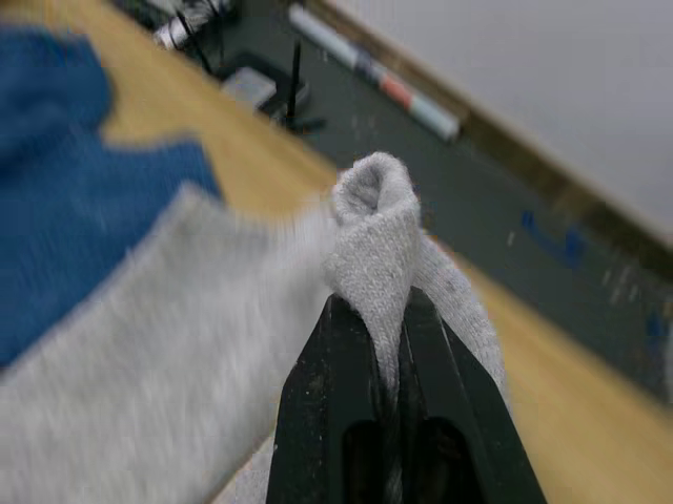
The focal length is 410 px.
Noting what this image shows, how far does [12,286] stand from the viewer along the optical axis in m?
0.170

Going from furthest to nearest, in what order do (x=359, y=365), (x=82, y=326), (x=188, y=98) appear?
(x=188, y=98) > (x=82, y=326) > (x=359, y=365)

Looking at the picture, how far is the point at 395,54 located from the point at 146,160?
96.7cm

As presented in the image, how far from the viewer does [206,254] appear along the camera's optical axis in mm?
186

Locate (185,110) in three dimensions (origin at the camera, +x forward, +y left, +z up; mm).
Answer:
(234, 87, 80)

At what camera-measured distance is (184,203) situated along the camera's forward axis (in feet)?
0.640

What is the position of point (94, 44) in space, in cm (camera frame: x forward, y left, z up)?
(25.4, 15.2, 12.8)

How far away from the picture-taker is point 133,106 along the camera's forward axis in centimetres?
23.4

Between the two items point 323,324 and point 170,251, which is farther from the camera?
point 170,251

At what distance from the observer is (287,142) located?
231mm

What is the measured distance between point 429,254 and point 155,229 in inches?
5.59

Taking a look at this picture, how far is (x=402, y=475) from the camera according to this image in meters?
0.065

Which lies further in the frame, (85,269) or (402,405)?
(85,269)

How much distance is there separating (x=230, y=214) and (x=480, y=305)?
0.437 feet

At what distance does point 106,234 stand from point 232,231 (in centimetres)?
5.6

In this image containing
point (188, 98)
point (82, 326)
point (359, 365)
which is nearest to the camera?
point (359, 365)

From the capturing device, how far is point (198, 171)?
0.672 ft

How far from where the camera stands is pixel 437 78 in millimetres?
1004

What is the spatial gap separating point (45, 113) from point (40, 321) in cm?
11.1

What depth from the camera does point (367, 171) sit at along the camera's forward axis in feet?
0.338

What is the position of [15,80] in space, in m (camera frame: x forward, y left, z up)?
(0.215, 0.170, 0.090)

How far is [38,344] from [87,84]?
14.2 cm

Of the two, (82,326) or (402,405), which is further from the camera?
(82,326)
